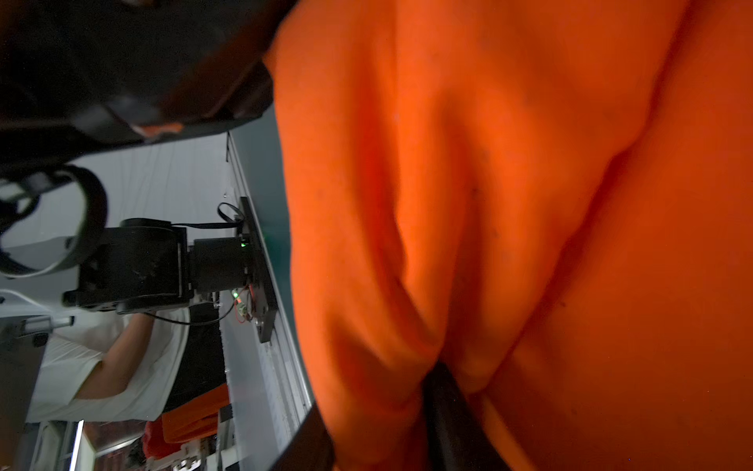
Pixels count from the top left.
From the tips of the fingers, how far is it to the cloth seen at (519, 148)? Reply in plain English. Distance from the fingertips to the cloth seen at (519, 148): 8.4 cm.
